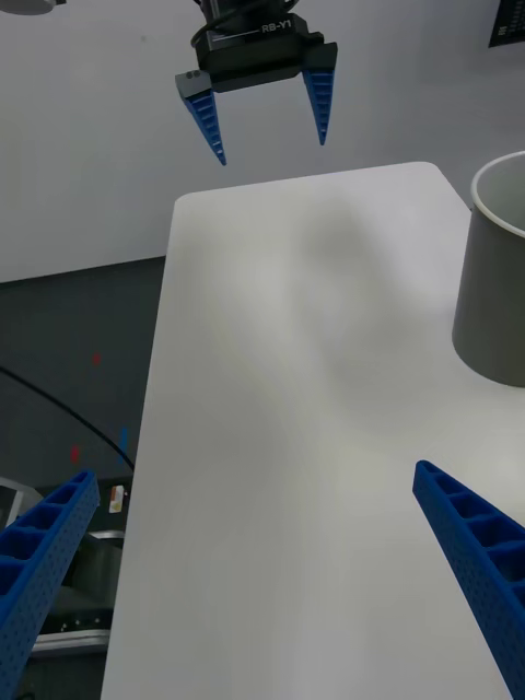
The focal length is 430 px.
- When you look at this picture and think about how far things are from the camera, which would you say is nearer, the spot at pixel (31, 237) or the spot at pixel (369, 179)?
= spot at pixel (369, 179)
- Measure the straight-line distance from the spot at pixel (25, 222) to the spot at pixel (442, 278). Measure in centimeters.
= 171.1
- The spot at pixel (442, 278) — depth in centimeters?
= 66.4
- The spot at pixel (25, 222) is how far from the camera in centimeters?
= 175.9
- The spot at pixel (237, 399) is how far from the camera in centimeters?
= 53.8
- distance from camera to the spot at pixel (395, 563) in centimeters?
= 40.4
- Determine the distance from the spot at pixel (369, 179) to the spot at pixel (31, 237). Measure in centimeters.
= 151.2
